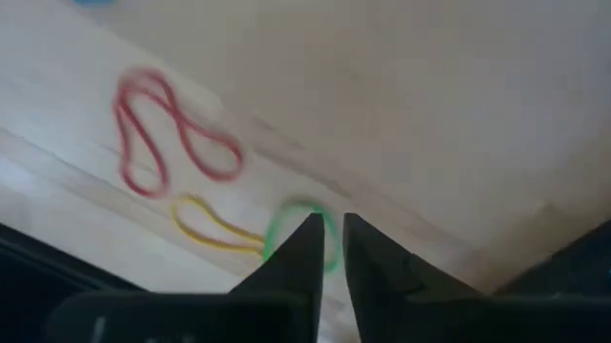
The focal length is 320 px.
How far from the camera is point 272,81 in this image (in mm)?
151

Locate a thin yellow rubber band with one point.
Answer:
(210,228)

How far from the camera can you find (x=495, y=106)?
0.478ft

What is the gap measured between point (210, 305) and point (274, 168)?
14.4cm

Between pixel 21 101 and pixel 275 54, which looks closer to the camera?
pixel 275 54

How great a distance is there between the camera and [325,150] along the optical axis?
168 millimetres

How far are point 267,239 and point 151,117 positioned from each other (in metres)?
0.10

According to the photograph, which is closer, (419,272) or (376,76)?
(419,272)

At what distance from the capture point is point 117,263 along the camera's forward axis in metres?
0.24

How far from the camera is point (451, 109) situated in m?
0.15

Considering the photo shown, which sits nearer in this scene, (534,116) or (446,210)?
(534,116)

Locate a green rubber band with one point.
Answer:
[332, 228]

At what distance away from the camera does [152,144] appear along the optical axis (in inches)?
7.02

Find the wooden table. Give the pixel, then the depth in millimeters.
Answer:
[459,112], 149 millimeters

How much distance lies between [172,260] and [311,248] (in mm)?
193

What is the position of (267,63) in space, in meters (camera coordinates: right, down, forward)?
(-0.018, -0.051, 0.147)

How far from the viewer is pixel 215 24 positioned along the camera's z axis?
0.461ft

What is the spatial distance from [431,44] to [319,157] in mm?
75

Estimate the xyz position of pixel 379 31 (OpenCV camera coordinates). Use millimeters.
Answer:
(32, -60, 134)

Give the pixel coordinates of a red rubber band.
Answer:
(180,127)

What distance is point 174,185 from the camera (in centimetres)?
19.2
